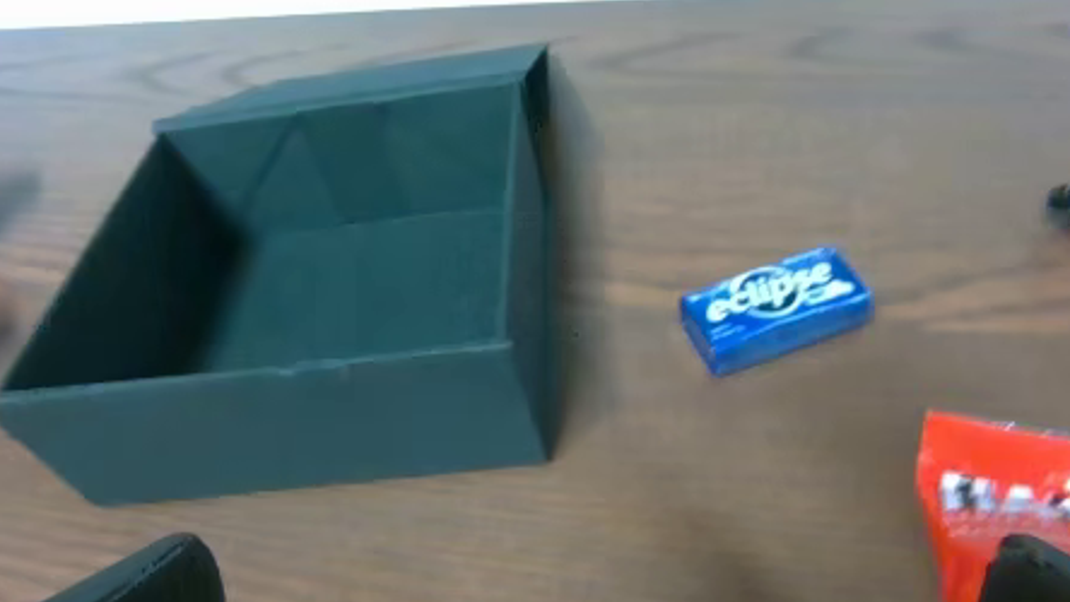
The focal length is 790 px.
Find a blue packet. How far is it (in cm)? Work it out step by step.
Position in the image: (801, 299)
Opposite edges: (692, 340), (858, 277)
Apparent size = sqrt((858 - 692)^2 + (340 - 277)^2) = 178 px
Real size: about 7.9 cm
Depth = focal length * real size / apparent size = 790 * 7.9 / 178 = 35.1 cm
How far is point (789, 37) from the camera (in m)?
0.550
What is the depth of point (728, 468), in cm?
31.6
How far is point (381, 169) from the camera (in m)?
0.429
